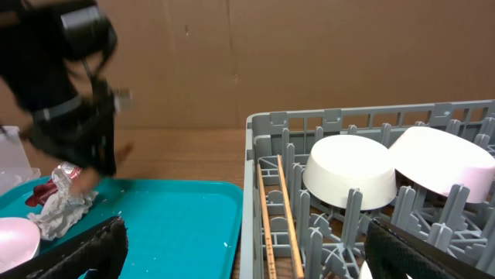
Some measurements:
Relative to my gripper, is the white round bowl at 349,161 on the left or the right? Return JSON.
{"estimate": "right"}
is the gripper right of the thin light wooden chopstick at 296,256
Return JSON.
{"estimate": false}
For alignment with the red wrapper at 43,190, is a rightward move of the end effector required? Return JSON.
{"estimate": false}
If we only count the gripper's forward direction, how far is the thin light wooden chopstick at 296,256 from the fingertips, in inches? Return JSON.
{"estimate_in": 4.3}
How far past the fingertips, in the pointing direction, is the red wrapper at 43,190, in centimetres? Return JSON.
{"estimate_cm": 23.6}
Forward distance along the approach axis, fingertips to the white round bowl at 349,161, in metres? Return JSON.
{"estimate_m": 0.188}
